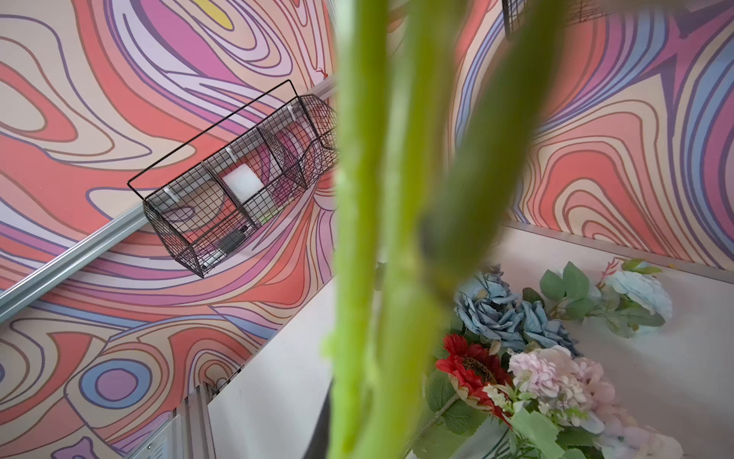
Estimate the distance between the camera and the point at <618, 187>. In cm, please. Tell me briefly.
Looks like 41.1 cm.
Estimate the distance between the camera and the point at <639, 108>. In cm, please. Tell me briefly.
Looks like 34.6 cm.
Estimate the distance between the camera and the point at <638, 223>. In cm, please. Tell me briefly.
Looks like 41.8 cm.
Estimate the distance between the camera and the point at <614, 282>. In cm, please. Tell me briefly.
Looks like 34.4 cm.
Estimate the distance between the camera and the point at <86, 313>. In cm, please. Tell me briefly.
Looks like 47.0 cm.
